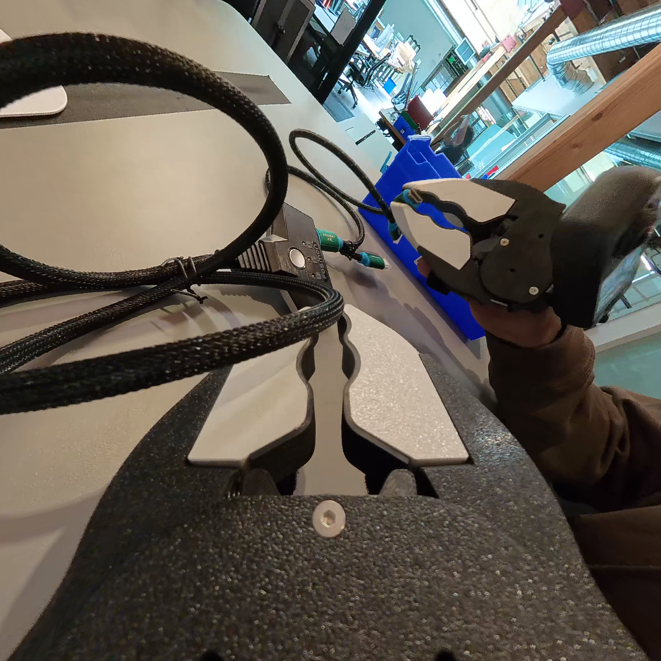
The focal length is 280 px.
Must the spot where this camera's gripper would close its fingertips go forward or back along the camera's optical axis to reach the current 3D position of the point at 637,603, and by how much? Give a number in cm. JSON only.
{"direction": "forward", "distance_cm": 5.8}

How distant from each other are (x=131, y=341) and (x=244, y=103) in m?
0.117

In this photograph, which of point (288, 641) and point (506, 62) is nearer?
point (288, 641)

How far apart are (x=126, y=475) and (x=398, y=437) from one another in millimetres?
61

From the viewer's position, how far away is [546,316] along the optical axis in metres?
0.225

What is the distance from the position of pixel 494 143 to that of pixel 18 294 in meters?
6.663

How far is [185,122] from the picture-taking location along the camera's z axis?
0.241m

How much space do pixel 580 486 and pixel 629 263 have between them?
283mm

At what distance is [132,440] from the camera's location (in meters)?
0.118

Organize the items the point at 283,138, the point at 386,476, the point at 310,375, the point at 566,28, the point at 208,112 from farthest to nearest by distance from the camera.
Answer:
the point at 566,28 → the point at 283,138 → the point at 208,112 → the point at 310,375 → the point at 386,476

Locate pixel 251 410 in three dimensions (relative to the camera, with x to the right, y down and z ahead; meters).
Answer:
(-0.021, 0.022, 0.075)

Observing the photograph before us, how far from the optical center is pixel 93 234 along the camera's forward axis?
5.81 inches

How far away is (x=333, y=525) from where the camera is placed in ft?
0.171

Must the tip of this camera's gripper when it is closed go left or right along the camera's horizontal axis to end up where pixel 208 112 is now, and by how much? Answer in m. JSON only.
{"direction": "left", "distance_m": 0.118}

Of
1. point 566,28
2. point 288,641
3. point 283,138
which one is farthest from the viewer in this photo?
point 566,28

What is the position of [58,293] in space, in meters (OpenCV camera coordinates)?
(-0.123, -0.017, 0.125)

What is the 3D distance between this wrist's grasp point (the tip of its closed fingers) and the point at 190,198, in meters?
0.146

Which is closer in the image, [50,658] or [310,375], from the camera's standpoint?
[50,658]

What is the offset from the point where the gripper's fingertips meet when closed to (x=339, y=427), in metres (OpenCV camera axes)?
(0.007, 0.077, 0.048)

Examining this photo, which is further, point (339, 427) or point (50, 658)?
point (339, 427)

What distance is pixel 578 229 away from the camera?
0.126 metres

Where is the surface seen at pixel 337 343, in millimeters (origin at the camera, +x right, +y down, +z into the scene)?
(6, 11, 231)

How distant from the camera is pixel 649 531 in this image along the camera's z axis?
21.9cm

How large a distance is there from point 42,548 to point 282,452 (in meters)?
0.095

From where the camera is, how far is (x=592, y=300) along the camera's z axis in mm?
157

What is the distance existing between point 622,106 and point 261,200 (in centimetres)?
176.5

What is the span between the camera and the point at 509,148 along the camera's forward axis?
4815 mm
